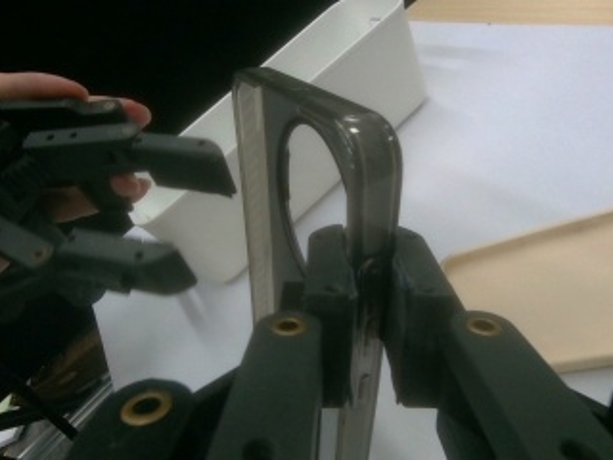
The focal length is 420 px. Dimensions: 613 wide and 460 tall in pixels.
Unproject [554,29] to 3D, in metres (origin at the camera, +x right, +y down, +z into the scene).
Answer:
(0.222, -0.179, 0.361)

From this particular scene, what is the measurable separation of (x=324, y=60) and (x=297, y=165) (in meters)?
0.141

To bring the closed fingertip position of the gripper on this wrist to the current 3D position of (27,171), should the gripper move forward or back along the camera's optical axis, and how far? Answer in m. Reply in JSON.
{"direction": "forward", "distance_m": 0.070}

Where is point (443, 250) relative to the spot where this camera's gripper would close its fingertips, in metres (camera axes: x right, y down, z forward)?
(0.078, 0.007, 0.162)

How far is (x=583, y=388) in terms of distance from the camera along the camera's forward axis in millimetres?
187

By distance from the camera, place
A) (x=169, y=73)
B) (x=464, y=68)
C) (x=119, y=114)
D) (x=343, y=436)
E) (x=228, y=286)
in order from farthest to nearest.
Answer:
(x=169, y=73) → (x=464, y=68) → (x=228, y=286) → (x=119, y=114) → (x=343, y=436)

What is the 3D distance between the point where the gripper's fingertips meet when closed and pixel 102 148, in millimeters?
127

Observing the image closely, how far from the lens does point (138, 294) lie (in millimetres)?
414

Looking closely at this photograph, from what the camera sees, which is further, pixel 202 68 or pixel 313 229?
pixel 202 68

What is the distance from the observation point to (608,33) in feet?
1.066

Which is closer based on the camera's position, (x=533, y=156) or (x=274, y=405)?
(x=274, y=405)

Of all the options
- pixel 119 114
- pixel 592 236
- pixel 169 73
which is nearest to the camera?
pixel 119 114

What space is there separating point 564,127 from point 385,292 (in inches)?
10.88

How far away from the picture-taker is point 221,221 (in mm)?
323

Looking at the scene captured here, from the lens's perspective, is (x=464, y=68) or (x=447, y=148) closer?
(x=447, y=148)

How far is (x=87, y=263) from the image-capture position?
0.144m

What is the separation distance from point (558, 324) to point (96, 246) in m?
0.215

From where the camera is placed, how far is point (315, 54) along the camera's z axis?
406mm

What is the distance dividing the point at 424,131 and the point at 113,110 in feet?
0.845

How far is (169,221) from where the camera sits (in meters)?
0.303

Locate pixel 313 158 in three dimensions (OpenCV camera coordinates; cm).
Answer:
(0.6, -5.9, 34.2)

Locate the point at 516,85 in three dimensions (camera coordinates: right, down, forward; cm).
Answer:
(17.6, -12.1, 34.0)

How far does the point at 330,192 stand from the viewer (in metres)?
0.367

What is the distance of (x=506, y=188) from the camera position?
11.00 inches

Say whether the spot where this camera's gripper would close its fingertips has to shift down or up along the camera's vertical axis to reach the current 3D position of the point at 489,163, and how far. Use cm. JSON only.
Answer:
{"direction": "up", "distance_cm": 5.5}

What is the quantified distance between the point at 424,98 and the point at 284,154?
295 mm
